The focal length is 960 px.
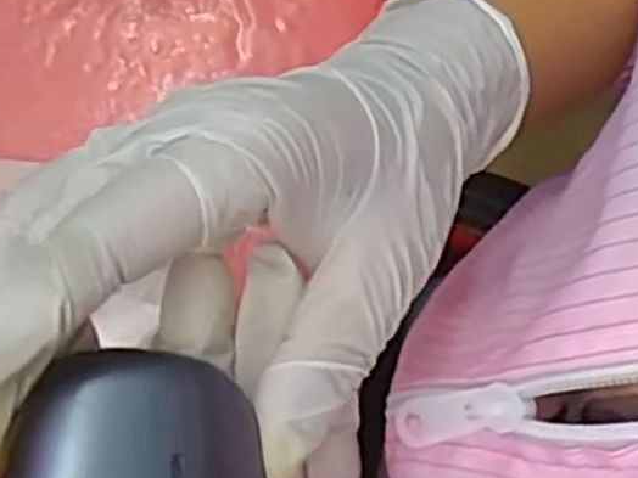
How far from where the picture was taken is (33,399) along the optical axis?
196mm

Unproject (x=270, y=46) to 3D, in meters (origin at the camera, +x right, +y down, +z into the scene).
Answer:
(-0.020, -0.081, 0.397)

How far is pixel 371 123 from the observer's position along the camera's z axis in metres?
0.22

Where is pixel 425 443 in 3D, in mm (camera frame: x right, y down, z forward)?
(24, 46, 232)

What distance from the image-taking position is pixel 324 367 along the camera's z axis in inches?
8.23

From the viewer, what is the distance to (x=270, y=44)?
397 mm

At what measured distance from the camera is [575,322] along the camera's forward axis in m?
0.21

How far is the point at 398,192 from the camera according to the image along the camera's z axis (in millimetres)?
224

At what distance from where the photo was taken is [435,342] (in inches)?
10.05

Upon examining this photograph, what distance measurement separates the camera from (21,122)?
36.9 centimetres

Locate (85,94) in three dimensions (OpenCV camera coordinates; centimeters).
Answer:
(-9.3, -5.8, 37.7)

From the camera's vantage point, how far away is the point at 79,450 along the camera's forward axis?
19.2cm
